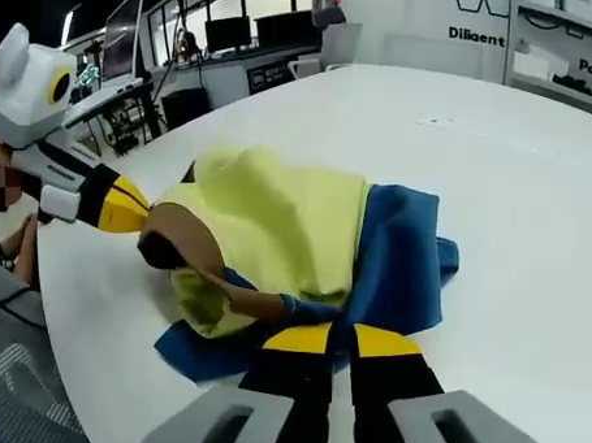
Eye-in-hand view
Input: I want to know how far the surface at 318,78 is from the camera. Use centimeters.
Output: 77.7
Input: I want to know how far the garment seen at 282,225 is from the camera. Use centimeters.
Output: 14.8
Input: I want to know how far the surface at 116,224 is from the camera. Use centimeters.
Output: 17.0
Input: I want to know how far the surface at 511,127 is from the camera. Use centimeters.
Output: 36.9
Input: I want to know how far the surface at 470,17 is from the camera. Use centimeters.
Output: 153.8
Input: I want to know how far the surface at 159,34 is from the camera. Use centimeters.
Output: 458.1
Input: the depth at the surface at 389,46 (centimeters)?
Output: 92.9
